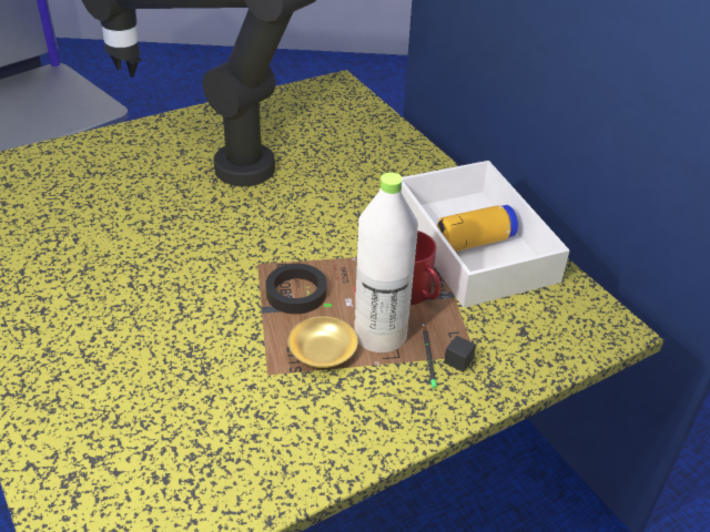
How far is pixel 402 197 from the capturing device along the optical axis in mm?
1181

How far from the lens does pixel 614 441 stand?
6.234 feet

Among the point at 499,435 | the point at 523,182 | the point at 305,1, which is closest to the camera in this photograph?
the point at 305,1

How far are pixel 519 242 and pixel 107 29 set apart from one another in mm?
945

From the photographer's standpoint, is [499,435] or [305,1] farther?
[499,435]

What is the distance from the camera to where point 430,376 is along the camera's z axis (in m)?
1.291

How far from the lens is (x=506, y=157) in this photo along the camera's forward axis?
6.312 feet

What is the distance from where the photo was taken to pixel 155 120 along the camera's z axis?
1.856m

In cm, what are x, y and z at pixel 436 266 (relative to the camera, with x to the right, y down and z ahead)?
(14.9, 0.1, 149.5)

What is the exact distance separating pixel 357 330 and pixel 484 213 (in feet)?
1.172

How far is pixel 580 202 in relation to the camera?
174.2 centimetres

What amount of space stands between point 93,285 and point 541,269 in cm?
77.9

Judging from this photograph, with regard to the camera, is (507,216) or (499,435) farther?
(499,435)

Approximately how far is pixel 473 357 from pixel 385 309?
0.561ft

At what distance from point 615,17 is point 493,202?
41.5 cm

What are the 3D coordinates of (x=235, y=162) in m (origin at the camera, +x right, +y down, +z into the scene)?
(-0.239, -0.208, 1.664)

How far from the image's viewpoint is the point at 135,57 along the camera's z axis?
1.760m

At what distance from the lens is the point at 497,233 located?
151.4 cm

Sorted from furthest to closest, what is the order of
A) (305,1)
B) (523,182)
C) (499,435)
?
(499,435), (523,182), (305,1)

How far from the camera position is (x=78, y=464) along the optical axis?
1158 millimetres

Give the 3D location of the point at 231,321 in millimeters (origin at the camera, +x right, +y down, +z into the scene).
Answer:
(-205, 93, 1379)

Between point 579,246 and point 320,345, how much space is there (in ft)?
2.403
